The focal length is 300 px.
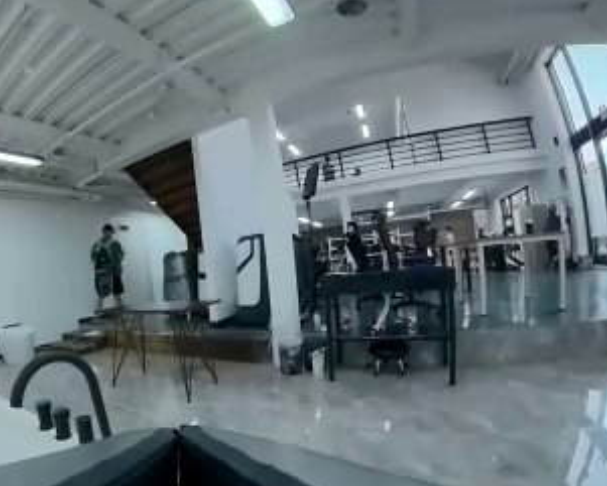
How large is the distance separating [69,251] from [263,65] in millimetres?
3822

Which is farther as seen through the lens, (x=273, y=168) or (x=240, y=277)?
(x=240, y=277)

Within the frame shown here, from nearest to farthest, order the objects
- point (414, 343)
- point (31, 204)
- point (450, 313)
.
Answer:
point (450, 313) < point (414, 343) < point (31, 204)

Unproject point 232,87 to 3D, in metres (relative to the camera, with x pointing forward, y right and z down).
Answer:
(3.203, -0.671, -1.721)

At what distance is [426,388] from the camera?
2294 millimetres

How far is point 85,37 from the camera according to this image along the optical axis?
5.834 feet

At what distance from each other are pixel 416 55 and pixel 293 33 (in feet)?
3.687

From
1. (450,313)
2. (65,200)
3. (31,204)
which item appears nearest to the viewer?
(450,313)

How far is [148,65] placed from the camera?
2141 mm

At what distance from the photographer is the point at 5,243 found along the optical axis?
2.890 metres

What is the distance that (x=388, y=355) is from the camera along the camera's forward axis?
8.564 feet

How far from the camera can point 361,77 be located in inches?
120.17

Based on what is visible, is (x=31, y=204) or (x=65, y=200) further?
(x=65, y=200)

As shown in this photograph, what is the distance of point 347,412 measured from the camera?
1988mm

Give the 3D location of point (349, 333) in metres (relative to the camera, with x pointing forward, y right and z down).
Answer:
(2.733, 0.427, 0.774)

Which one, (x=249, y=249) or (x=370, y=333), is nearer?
(x=370, y=333)

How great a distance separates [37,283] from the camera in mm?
3266

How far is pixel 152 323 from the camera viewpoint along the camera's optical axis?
3.842m

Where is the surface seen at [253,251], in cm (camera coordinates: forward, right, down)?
(356.2, -56.9, 8.9)

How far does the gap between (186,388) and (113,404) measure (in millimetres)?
634

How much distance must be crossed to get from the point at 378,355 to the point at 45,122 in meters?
4.186

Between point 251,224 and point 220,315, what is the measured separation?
1.277 meters

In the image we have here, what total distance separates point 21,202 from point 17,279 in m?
1.179
